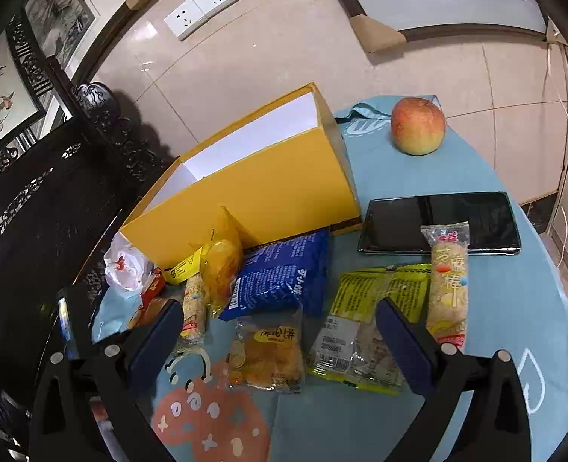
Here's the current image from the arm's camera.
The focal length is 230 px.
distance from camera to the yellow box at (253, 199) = 21.7cm.
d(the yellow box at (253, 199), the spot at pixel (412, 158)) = 21.8cm.
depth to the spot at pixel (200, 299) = 25.4cm.
